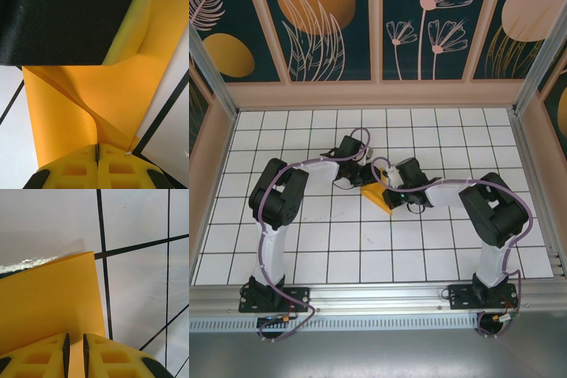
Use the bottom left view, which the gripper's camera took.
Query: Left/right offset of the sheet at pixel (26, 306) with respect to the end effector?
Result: My estimate is 2.4 centimetres left.
